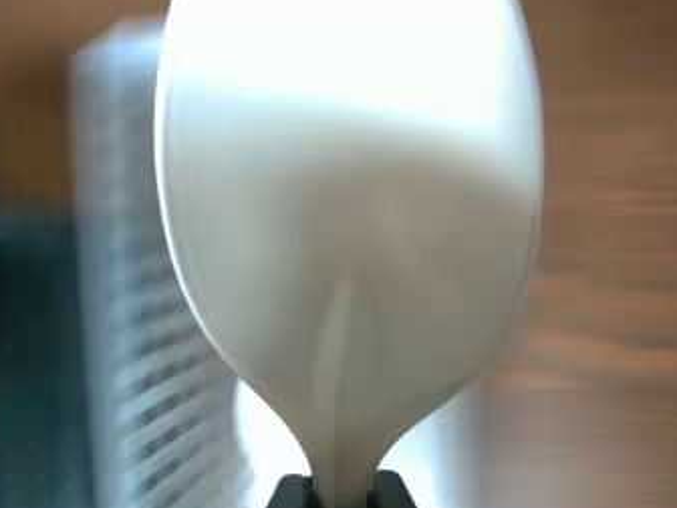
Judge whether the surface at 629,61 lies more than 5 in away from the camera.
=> Yes
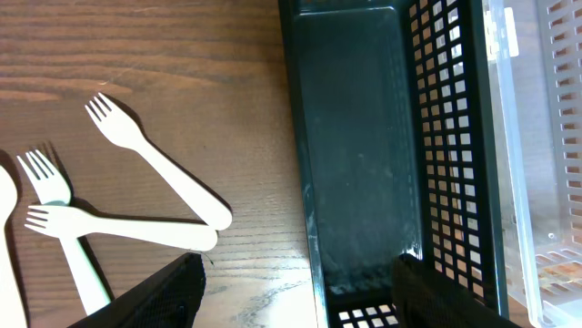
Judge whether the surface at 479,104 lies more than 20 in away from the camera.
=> No
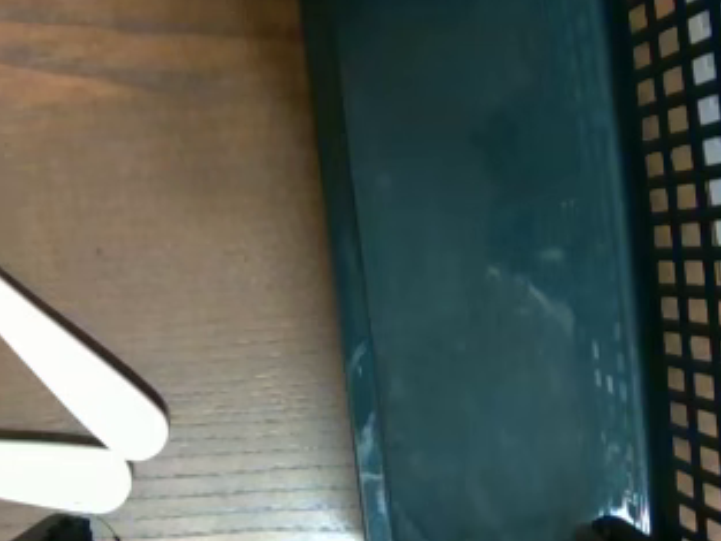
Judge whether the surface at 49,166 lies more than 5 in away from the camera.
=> Yes
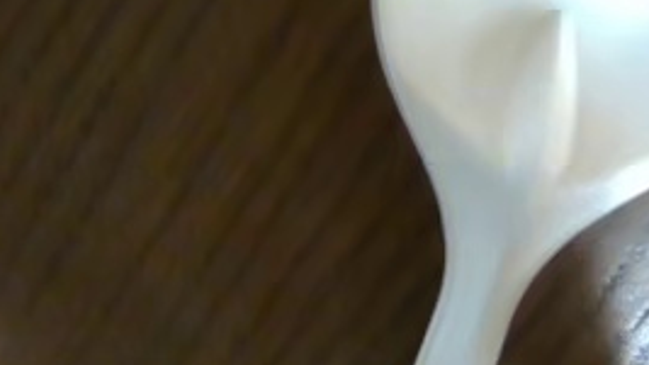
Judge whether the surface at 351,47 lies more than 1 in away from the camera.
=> Yes
